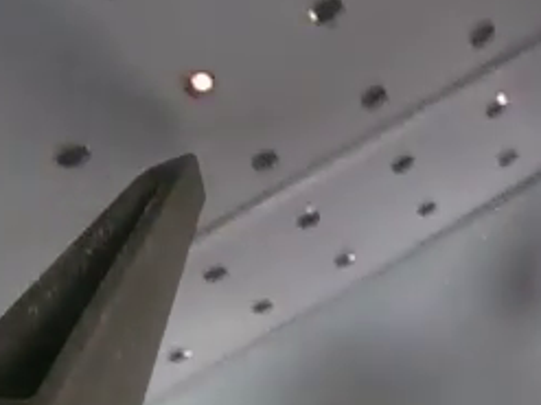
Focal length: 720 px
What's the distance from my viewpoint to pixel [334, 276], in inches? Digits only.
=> 7.5
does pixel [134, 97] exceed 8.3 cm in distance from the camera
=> Yes
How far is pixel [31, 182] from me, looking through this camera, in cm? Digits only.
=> 13.3
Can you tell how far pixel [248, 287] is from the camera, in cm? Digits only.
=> 17.9
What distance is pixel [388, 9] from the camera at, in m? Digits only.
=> 0.128
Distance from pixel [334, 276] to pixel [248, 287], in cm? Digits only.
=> 2.4
